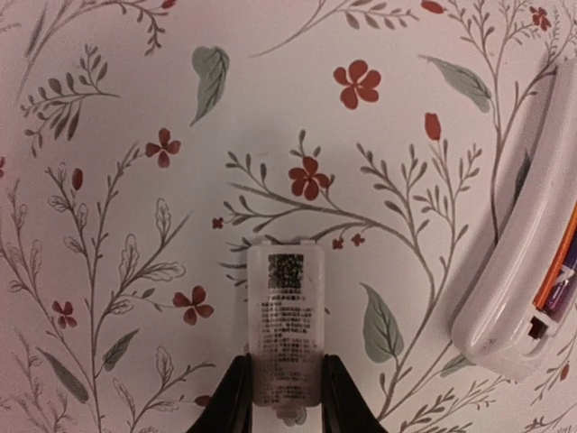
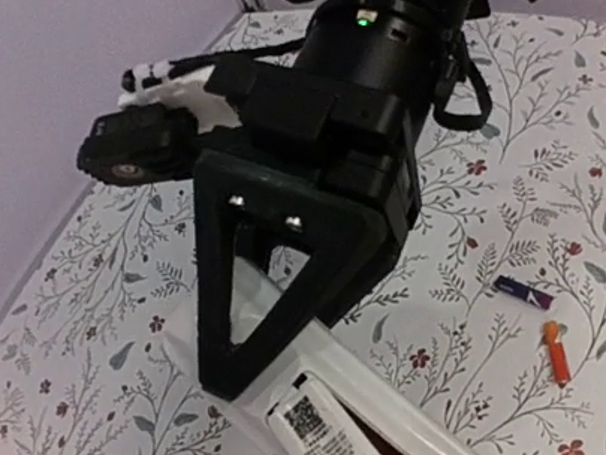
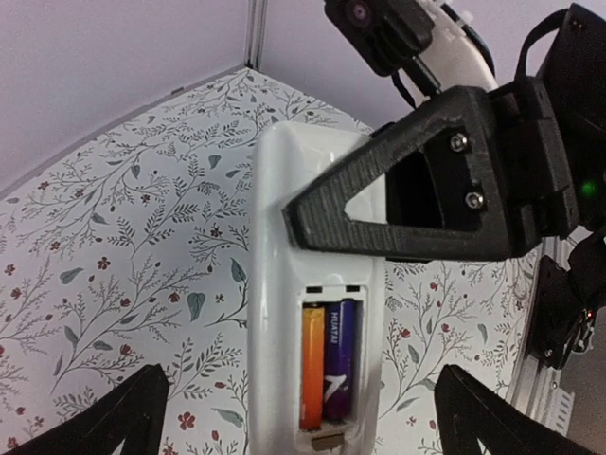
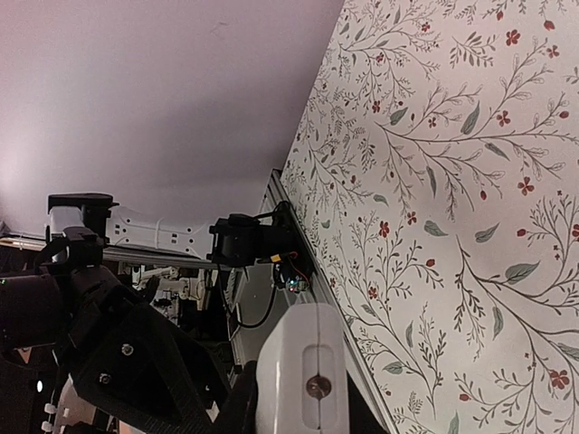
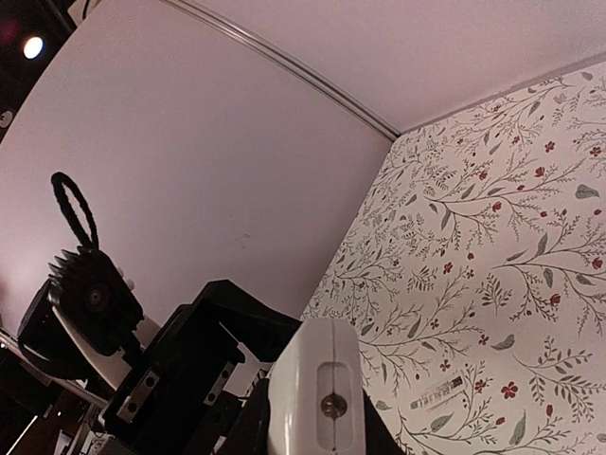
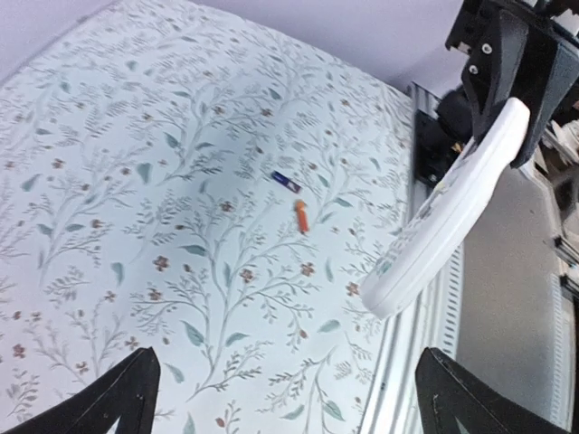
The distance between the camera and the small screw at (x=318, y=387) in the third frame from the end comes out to six centimetres.
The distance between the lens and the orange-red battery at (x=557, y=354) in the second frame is thirty centimetres.
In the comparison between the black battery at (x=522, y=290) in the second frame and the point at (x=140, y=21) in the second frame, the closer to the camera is the black battery at (x=522, y=290) in the second frame.
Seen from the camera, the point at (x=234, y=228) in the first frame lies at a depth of ten centimetres.
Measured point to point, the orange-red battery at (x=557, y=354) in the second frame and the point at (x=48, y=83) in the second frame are sixty-two centimetres apart.
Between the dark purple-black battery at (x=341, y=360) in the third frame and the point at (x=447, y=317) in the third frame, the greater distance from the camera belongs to the point at (x=447, y=317) in the third frame.
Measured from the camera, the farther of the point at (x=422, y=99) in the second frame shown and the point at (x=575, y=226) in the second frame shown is the point at (x=575, y=226) in the second frame shown.
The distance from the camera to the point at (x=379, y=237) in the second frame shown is fifteen centimetres.
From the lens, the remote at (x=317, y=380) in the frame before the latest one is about six centimetres away.
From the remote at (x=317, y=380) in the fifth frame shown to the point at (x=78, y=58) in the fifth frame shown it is ninety-five centimetres.
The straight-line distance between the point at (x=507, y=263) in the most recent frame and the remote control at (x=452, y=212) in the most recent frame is fifty-two centimetres.
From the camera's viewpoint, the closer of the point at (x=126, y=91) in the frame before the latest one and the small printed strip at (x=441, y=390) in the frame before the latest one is the small printed strip at (x=441, y=390) in the frame before the latest one.
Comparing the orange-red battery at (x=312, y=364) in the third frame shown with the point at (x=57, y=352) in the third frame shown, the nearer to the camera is the orange-red battery at (x=312, y=364) in the third frame shown.
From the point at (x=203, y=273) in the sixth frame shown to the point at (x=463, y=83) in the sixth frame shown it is thirty centimetres.
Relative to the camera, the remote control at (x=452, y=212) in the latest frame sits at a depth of twelve centimetres.
